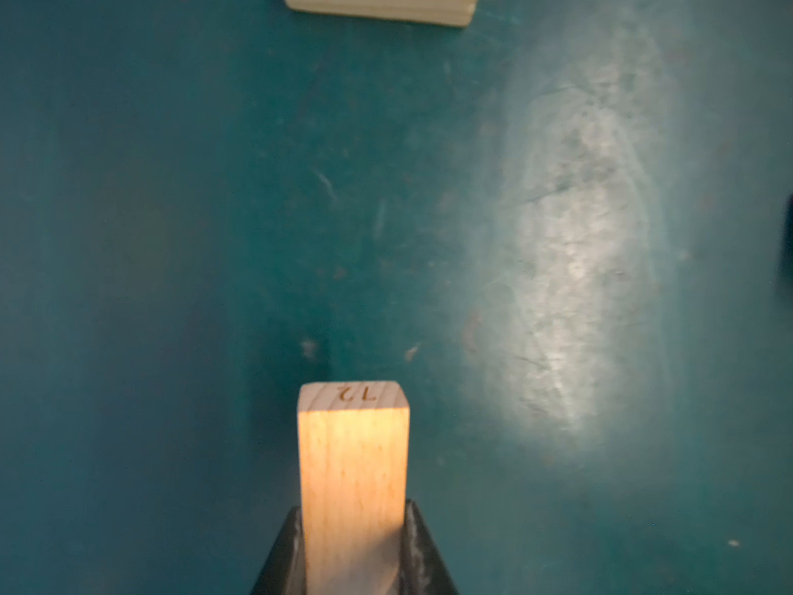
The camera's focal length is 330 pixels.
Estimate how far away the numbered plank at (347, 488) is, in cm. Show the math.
Real span ≈ 2.5 cm
Edge pixels: (301, 488), (405, 488)
Span in pixels = 405 - 301 = 104 px
Depth = focal length * real span / span in pixels = 330 * 2.5 / 104 = 7.9 cm
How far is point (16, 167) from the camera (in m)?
0.137
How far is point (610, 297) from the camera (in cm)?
11.7
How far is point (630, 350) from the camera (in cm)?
11.9
